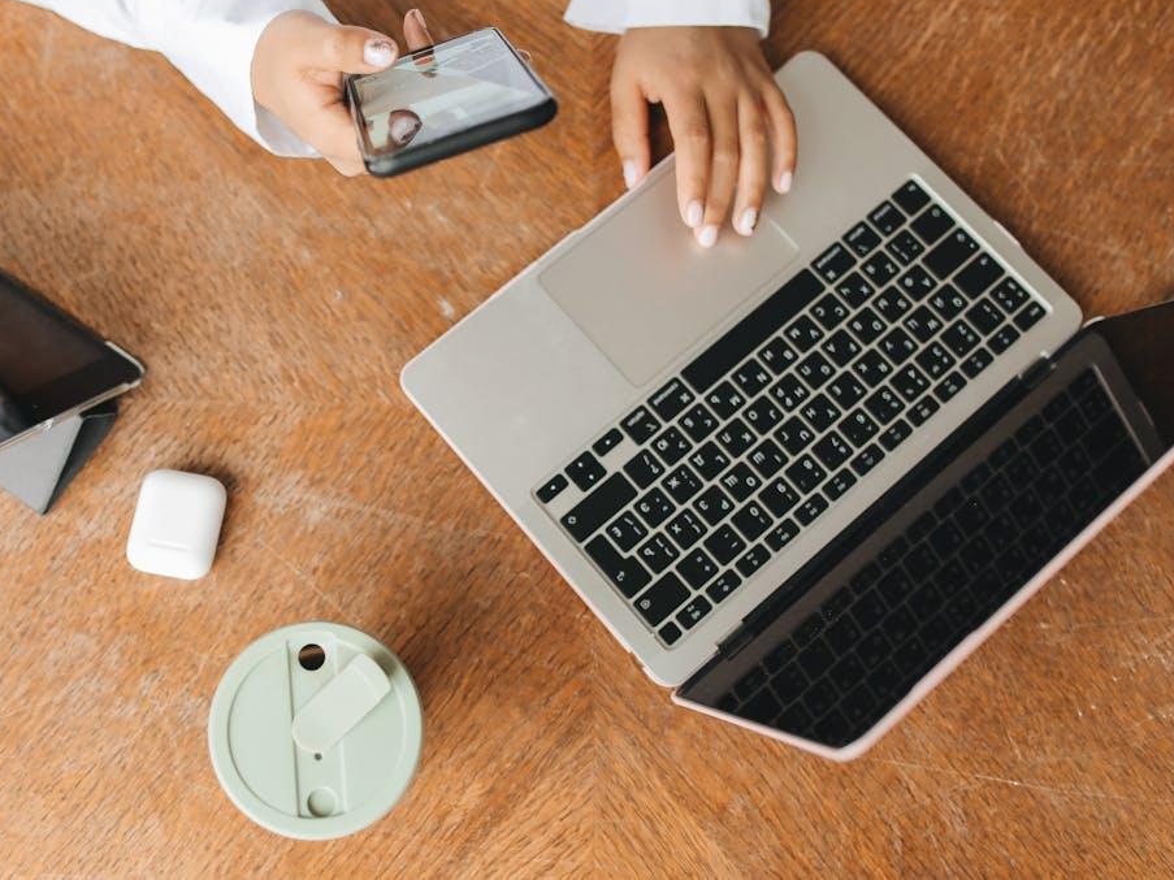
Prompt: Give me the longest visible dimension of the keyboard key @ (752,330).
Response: 8.9 cm.

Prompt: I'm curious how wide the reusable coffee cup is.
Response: 10.2 cm.

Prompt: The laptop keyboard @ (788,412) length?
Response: 26.6 cm.

